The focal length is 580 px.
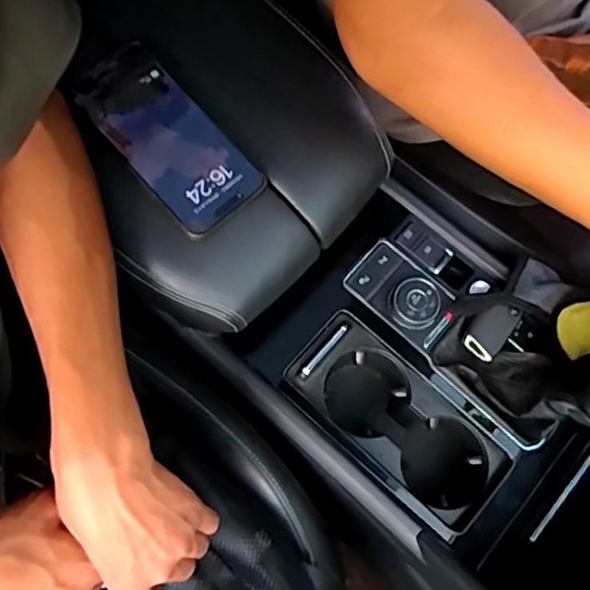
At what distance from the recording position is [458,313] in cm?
55.1

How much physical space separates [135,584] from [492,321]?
36.8 cm

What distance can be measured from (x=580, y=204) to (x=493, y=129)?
0.311 feet

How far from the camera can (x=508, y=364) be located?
0.54m

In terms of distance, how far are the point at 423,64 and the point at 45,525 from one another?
40.0 centimetres

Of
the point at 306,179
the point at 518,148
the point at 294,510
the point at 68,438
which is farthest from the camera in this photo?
the point at 294,510

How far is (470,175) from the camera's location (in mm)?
701

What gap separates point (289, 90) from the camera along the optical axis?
1.636ft

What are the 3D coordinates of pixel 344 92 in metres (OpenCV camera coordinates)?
(0.043, -0.176, 0.507)

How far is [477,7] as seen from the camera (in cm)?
38.1

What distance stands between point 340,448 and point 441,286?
18.3 centimetres

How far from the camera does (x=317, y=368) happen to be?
54.4cm

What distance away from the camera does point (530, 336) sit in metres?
0.56

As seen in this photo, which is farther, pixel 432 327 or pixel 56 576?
pixel 432 327

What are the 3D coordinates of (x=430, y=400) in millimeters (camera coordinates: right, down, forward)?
(129, 100, 554)

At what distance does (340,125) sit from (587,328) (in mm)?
279

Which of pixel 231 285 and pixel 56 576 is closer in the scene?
pixel 56 576

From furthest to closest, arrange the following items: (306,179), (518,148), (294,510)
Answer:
(294,510) > (306,179) > (518,148)

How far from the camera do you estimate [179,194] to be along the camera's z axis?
1.459 feet

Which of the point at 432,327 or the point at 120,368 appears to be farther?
the point at 432,327

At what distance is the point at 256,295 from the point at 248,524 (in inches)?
8.03

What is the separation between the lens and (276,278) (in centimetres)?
47.3

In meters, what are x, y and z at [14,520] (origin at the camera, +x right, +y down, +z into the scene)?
(-0.182, 0.146, 0.379)
